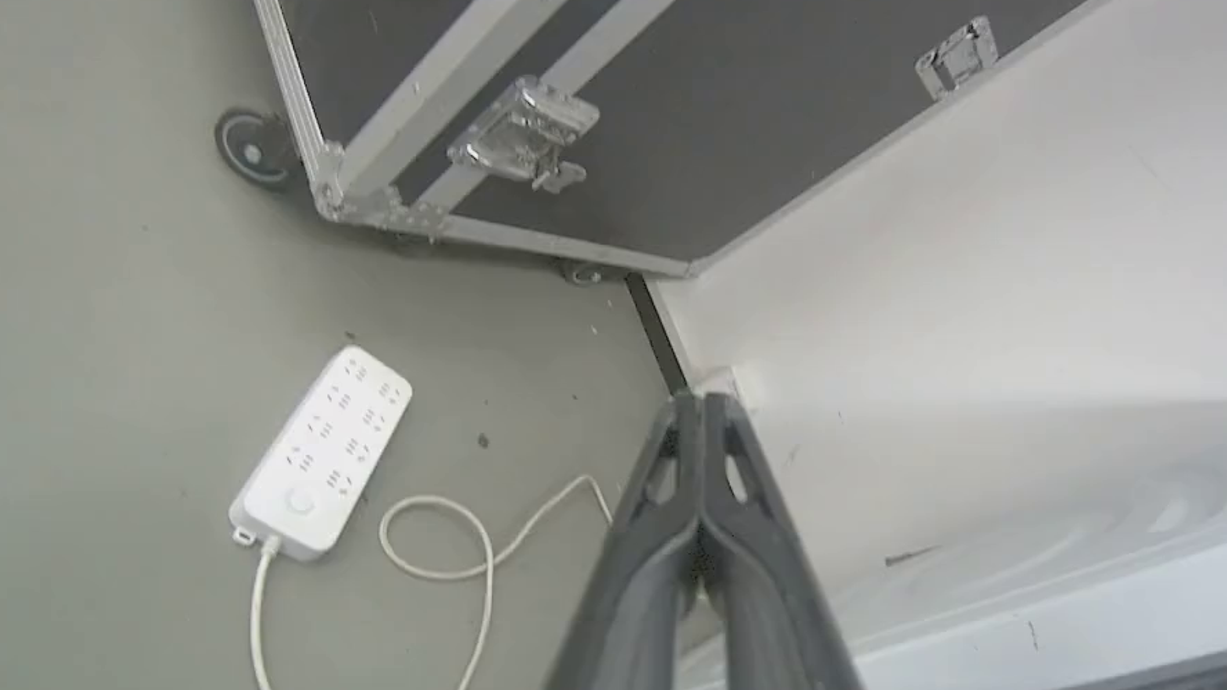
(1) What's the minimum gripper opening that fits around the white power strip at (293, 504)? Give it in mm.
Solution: 98 millimeters
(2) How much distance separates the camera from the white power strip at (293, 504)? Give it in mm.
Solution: 644 millimeters
